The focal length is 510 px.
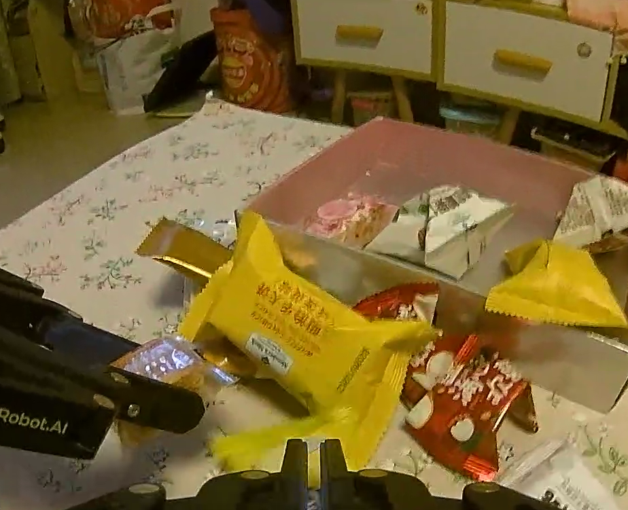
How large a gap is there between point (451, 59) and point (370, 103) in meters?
0.29

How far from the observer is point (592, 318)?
0.703 feet

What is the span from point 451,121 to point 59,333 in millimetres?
1120

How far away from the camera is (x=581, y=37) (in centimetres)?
84.5

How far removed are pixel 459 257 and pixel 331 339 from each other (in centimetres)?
12.9

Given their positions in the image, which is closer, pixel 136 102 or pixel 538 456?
pixel 538 456

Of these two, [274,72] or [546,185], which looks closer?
[546,185]

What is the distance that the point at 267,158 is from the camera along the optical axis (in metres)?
0.50

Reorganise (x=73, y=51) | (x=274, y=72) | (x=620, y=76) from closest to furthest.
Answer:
(x=620, y=76) → (x=274, y=72) → (x=73, y=51)

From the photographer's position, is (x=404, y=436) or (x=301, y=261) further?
(x=301, y=261)

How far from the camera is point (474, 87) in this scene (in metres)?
1.05

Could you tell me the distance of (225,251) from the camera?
308 millimetres

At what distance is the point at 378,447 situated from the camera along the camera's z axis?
0.22 m

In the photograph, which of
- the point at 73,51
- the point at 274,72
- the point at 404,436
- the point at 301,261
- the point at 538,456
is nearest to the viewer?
the point at 538,456

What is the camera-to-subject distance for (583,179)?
1.177 feet

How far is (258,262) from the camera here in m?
0.24

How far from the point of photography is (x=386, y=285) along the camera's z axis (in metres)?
0.28

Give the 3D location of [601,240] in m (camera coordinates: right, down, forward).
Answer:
(0.196, -0.016, 0.306)

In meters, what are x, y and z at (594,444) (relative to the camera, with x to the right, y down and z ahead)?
(0.143, 0.090, 0.214)

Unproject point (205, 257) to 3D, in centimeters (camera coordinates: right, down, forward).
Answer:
(-6.4, 0.1, 29.8)

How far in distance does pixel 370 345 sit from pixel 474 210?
145 mm

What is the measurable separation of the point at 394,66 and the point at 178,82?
828 millimetres

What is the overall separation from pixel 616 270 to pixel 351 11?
100.3cm
